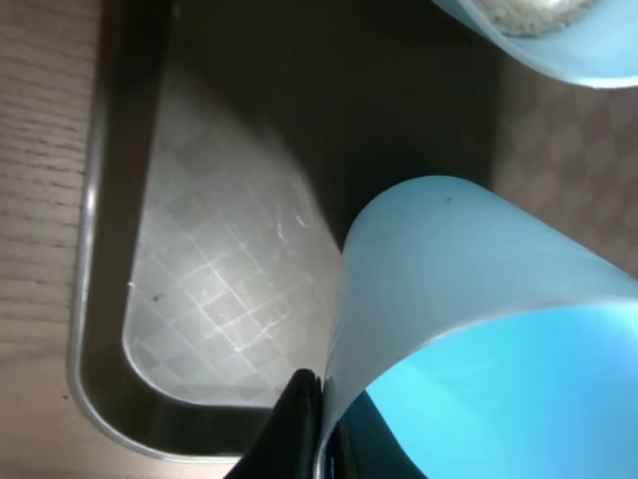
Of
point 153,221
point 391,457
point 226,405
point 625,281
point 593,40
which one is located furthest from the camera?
point 226,405

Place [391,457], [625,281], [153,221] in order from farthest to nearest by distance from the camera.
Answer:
[153,221]
[625,281]
[391,457]

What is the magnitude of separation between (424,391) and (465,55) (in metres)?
0.107

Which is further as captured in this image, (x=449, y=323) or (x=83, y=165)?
(x=83, y=165)

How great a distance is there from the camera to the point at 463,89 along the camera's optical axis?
0.138 metres

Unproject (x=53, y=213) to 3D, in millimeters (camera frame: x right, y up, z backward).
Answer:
(-78, 8, -127)

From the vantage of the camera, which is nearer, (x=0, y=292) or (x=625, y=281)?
(x=625, y=281)

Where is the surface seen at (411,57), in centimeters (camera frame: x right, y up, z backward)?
(2.8, 5.5, -12.9)

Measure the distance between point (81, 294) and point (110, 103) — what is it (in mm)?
62

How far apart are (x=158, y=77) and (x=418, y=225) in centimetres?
8.0

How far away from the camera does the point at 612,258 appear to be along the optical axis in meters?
0.190

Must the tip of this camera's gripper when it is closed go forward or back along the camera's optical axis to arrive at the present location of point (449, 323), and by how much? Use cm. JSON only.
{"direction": "back", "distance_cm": 2.3}

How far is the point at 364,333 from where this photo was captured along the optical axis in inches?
3.41

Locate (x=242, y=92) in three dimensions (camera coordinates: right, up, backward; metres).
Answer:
(-0.022, 0.042, -0.123)

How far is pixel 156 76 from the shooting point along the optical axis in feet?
0.380

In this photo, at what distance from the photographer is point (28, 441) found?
0.533 feet

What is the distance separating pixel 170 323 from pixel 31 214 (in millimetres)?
55

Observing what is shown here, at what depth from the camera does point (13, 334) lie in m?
0.141

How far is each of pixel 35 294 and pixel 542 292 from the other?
0.143 m

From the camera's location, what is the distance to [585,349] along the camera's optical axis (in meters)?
0.115

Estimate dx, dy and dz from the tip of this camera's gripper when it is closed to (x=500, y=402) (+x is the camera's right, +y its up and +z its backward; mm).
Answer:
(56, -16, -35)

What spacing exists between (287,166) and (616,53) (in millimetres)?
91

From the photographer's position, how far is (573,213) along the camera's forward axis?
0.172 m

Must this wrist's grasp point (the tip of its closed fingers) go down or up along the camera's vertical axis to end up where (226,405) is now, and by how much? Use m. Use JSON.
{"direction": "down", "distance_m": 0.033}

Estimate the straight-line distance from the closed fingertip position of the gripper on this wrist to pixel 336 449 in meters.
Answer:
0.030

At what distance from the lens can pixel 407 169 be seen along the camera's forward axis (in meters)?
0.146

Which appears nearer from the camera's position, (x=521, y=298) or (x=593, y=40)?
(x=521, y=298)
